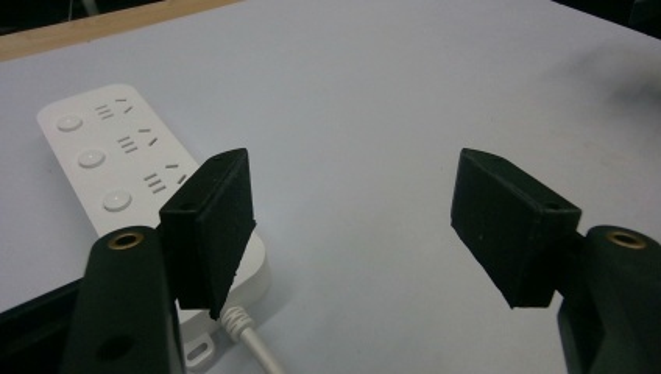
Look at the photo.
Prompt: Tell me how far into the scene point 364,242 sits, measured from the camera. Answer in cm.
Response: It's 22.6 cm away.

Prompt: What is the depth value of point 360,145? Answer in cm.
Response: I'd estimate 28.8 cm.

Prompt: Find the real distance, not the image one, between point 240,55 and point 364,242. Answer in cm.
Response: Straight line: 25.8 cm.

Prompt: What is the depth value of point 480,109? Answer in cm.
Response: It's about 33.7 cm away.

Prompt: Does point 476,326 sit beyond the 8.1 cm mark from the camera?
Response: Yes.

Prompt: need distance point 144,306 to point 476,326
Answer in cm.
Response: Best guess: 19.1 cm.

Prompt: How far is point 240,55 from me, looking through this camera? Answer in cm.
Response: Estimated at 36.7 cm.

